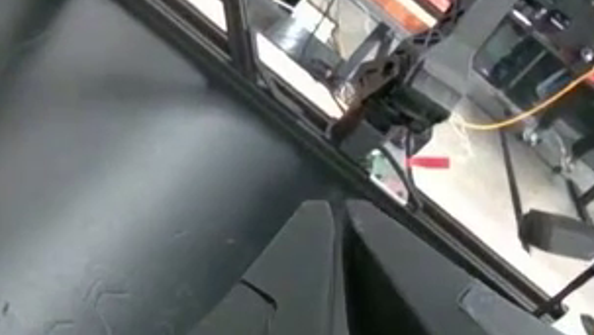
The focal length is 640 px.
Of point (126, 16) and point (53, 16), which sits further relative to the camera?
point (126, 16)

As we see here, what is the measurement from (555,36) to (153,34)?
3431 mm

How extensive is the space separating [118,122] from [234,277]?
155mm

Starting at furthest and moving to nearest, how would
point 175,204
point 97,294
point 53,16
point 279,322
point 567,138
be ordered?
1. point 567,138
2. point 53,16
3. point 175,204
4. point 97,294
5. point 279,322

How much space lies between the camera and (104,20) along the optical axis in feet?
1.991

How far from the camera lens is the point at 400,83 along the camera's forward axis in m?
0.643

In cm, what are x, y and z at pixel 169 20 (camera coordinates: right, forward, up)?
(-13.3, 66.2, 15.3)

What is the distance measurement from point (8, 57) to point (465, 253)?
0.502m

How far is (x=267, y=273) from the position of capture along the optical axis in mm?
79

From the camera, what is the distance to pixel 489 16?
62.0 cm

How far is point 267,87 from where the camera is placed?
0.680 metres

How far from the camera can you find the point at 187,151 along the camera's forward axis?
1.786ft

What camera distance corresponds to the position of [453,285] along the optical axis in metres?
0.077

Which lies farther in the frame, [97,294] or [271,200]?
[271,200]

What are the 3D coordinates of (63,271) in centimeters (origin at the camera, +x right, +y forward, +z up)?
(-13.7, 38.0, -6.0)

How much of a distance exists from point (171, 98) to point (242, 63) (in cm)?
11.2

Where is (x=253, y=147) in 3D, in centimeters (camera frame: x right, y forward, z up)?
(-4.2, 61.9, 1.9)

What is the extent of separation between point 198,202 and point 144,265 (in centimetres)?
9.3

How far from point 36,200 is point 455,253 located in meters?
0.460

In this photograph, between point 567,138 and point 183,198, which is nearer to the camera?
point 183,198

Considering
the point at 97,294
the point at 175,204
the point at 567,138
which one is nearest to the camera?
the point at 97,294

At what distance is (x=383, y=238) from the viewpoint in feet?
0.300

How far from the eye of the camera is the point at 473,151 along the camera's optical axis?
10.872 feet
